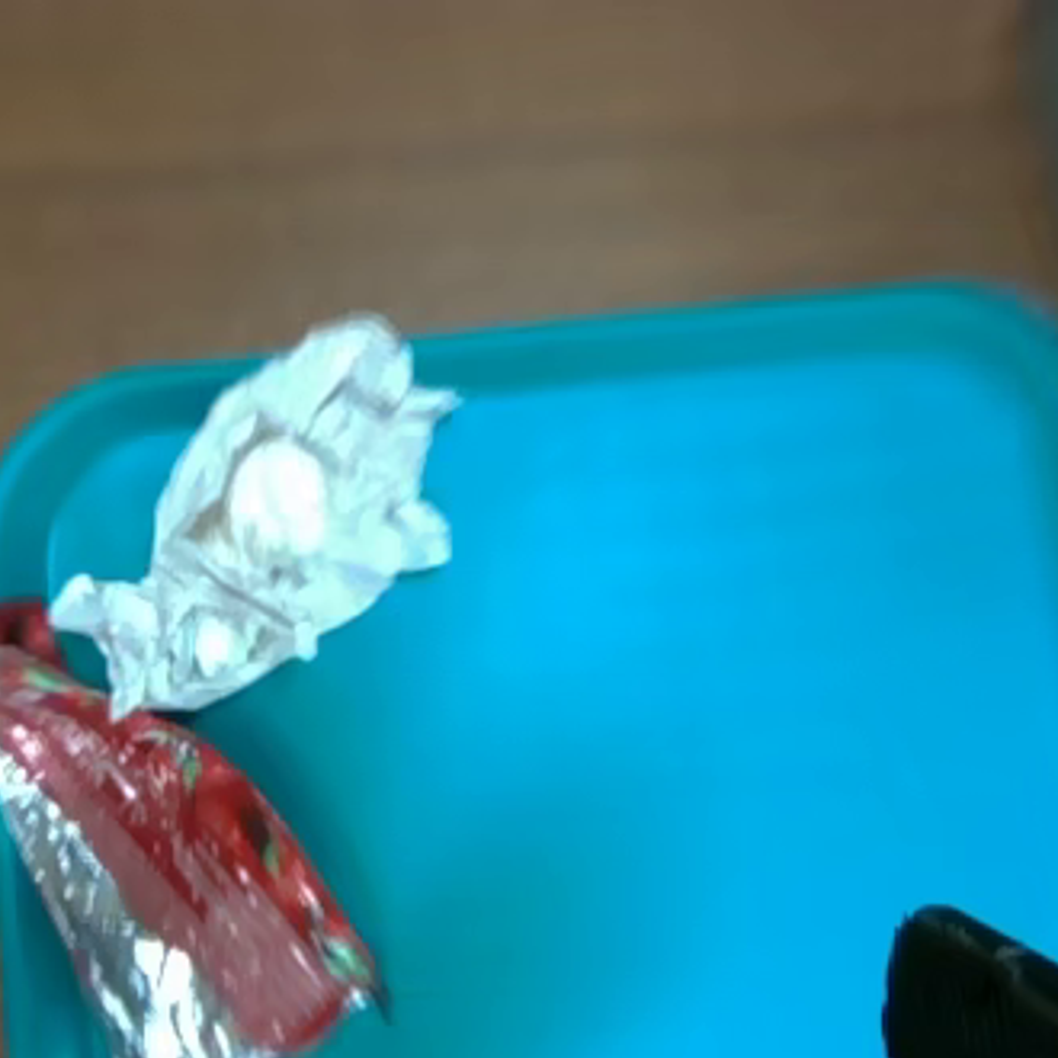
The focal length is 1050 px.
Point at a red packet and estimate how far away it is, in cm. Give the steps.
Position in the image: (226, 973)
Edges: (43, 892), (233, 767)
Size in the image = √((233 − 43)² + (892 − 767)²) = 227 px
Physical size ≈ 5.2 cm
Depth = focal length × physical size / size in the image = 1050 × 5.2 / 227 = 24.1 cm
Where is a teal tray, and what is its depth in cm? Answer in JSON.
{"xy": [767, 703], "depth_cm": 28.1}
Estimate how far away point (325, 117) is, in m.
0.300
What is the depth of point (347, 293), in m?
0.293
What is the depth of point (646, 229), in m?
0.300
